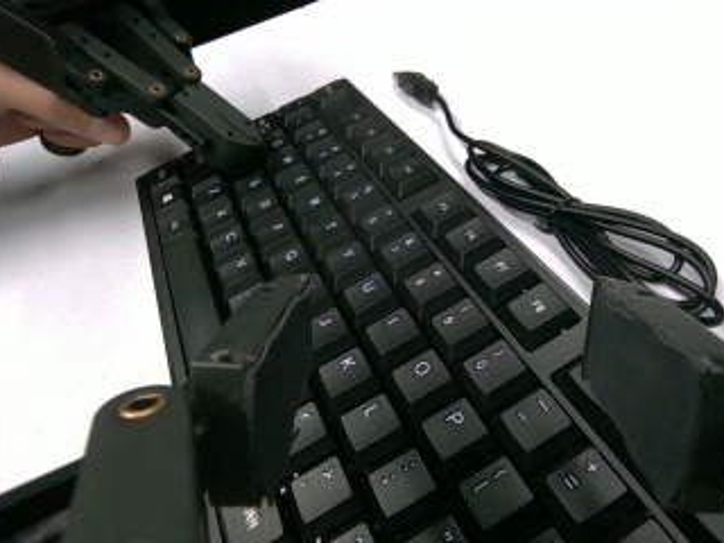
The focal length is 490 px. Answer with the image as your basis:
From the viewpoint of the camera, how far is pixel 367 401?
0.143m

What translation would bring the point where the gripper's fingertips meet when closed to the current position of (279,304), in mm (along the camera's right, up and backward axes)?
(-31, 3, 27)

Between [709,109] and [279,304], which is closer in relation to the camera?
[279,304]

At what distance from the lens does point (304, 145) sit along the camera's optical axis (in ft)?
0.788

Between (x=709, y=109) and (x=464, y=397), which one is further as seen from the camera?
(x=709, y=109)

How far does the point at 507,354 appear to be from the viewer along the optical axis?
0.451 feet

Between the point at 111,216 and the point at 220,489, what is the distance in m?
0.248

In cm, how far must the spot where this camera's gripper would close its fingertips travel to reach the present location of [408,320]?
4.4

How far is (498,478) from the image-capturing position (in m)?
0.117

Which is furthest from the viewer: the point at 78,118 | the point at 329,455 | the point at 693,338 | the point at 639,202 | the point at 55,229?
the point at 55,229

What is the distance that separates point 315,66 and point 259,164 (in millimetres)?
131

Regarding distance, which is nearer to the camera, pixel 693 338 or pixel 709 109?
pixel 693 338

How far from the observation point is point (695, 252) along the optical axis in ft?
0.504

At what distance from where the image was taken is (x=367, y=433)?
0.135 meters

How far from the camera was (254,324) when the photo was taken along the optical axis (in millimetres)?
78

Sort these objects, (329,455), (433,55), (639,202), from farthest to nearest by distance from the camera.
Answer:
1. (433,55)
2. (639,202)
3. (329,455)

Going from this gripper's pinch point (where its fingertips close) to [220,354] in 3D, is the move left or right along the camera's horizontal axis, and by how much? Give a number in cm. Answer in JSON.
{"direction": "left", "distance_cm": 3.7}

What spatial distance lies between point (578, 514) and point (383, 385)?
2.47 inches

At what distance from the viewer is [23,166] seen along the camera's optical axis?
34.8 centimetres

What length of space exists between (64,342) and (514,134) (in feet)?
0.744

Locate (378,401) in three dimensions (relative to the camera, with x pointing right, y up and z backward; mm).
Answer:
(5, -37, -140)

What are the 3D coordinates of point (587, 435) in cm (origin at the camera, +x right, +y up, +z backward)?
(5.7, -4.2, -12.0)

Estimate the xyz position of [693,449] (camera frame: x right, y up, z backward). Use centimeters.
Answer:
(4.6, -2.4, -6.4)

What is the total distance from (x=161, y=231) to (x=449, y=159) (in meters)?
0.138

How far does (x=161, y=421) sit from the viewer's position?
63mm

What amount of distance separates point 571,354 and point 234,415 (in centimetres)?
10.2

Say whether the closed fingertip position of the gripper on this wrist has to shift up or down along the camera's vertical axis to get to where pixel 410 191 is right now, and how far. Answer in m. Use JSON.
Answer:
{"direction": "up", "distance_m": 0.041}
